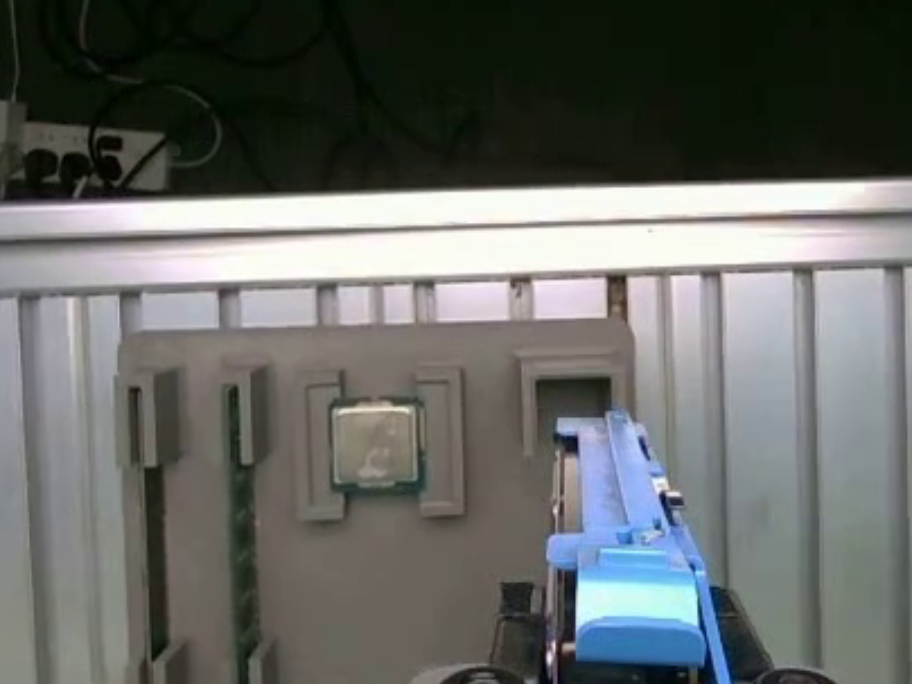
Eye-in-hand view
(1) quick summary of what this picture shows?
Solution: A square computer chip and a green board sit in a grey holder on a ridged metal surface, with a blue gripper in front and a power strip with cables in the dark background.
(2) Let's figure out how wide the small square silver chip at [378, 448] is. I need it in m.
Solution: 0.033 meters
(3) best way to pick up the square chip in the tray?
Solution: grip it by its edges
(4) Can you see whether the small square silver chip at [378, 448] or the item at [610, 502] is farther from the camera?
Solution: the small square silver chip
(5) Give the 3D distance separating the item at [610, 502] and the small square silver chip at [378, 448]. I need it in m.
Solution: 0.192 meters
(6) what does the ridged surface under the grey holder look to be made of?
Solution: metal, probably aluminium
